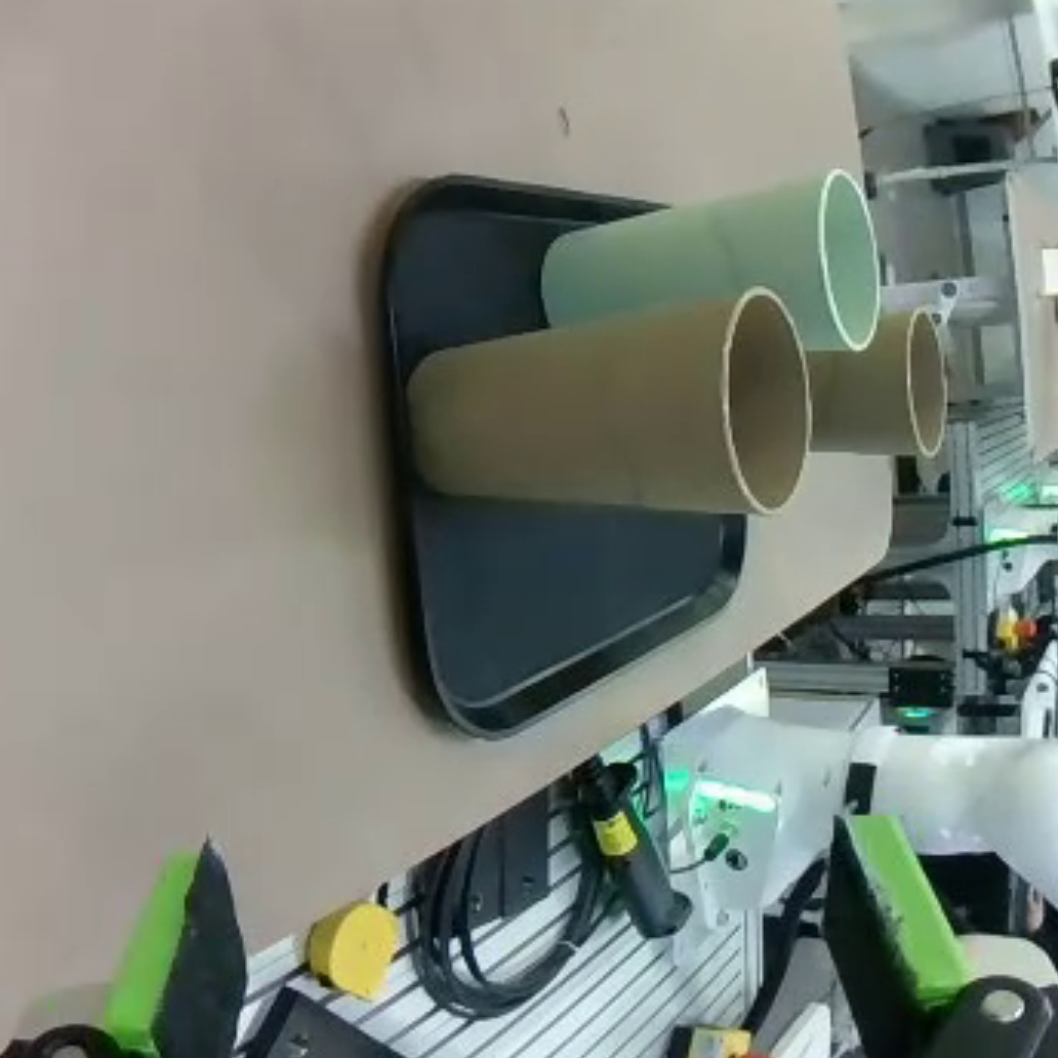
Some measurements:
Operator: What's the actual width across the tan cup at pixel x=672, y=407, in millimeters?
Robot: About 70 millimeters, judging by the image.
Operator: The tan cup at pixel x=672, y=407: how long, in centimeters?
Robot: 16.7 centimeters, roughly.
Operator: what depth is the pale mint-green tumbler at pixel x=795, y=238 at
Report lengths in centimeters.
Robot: 47.8 centimeters from the camera.
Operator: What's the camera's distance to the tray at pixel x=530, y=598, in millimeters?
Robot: I'd estimate 560 millimeters.
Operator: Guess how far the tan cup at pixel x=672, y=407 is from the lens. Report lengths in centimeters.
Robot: Estimated at 39.2 centimeters.
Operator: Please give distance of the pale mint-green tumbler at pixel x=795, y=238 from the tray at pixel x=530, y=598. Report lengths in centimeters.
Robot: 22.0 centimeters
